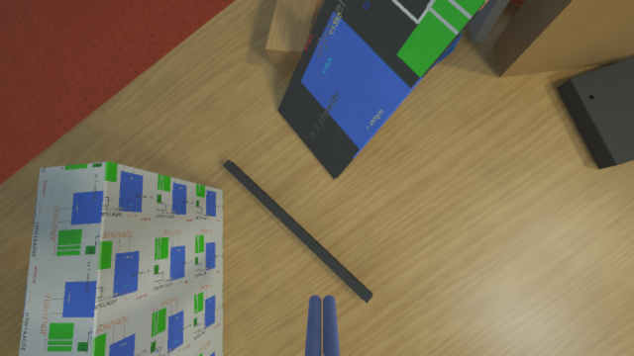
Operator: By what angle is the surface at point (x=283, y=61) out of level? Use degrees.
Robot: 90 degrees
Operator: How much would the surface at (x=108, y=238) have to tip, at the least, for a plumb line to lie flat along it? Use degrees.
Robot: 0 degrees
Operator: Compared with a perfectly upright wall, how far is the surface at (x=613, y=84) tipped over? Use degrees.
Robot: 90 degrees
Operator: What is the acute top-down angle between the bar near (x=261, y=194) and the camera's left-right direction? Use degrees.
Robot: 42 degrees
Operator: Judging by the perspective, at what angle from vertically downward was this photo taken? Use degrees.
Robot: 13 degrees
